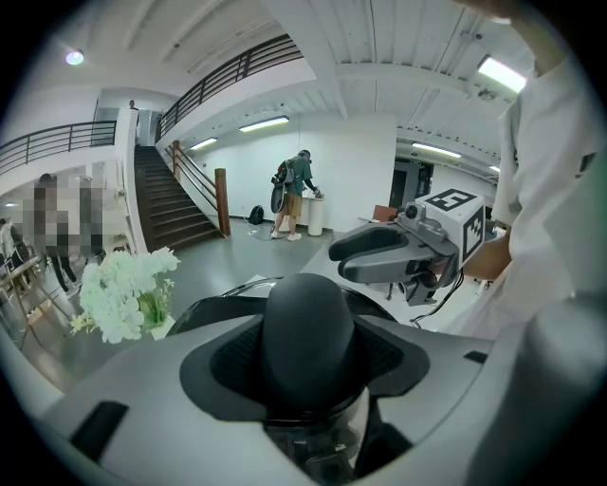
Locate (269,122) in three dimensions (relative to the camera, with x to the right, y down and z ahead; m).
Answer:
(-0.714, -2.423, 2.280)

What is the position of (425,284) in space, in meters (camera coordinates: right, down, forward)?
(0.151, 0.049, 0.148)

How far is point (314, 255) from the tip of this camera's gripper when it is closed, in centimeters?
197.8

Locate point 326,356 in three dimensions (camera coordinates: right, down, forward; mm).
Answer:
(12, 67, 74)

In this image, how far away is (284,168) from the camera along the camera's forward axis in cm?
211.5

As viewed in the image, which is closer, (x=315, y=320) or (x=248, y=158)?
(x=315, y=320)

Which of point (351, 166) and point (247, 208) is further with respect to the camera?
point (247, 208)

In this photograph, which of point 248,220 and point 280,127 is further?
point 248,220

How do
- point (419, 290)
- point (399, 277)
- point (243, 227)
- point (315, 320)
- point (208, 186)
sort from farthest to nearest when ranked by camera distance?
point (243, 227) > point (208, 186) > point (419, 290) > point (399, 277) > point (315, 320)

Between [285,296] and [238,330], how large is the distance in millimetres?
42

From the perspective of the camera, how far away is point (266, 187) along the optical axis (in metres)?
3.336

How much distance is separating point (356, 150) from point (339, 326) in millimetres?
3182

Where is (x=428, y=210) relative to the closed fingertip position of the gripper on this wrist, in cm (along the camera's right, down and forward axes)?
(14.8, -9.8, 3.8)

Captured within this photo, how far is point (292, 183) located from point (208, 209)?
244.5 centimetres

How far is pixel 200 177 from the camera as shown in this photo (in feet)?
8.994

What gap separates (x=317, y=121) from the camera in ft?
8.050

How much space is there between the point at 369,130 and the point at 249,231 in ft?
10.441

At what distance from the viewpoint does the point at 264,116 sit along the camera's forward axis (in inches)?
97.00

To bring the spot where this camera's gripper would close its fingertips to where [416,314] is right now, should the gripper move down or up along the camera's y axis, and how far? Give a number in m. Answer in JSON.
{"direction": "down", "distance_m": 0.765}

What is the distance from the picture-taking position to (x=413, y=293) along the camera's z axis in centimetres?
16.3

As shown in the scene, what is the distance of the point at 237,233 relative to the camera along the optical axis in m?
2.794

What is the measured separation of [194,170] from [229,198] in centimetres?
132.6

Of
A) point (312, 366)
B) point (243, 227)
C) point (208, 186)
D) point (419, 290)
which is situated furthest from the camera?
point (243, 227)

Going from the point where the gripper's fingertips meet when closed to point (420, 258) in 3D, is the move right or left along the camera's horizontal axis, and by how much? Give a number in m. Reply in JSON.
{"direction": "right", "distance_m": 0.107}

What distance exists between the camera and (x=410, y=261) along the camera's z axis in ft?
0.400

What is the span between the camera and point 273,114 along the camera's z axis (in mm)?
2414

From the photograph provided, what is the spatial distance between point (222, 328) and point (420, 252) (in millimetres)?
183
